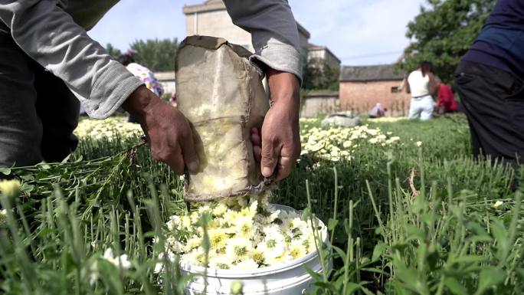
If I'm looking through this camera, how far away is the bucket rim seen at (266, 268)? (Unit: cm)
approximately 89.2 cm
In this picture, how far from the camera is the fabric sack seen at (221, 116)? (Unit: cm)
approximately 112.1 cm
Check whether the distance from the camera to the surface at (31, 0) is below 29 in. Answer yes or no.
no
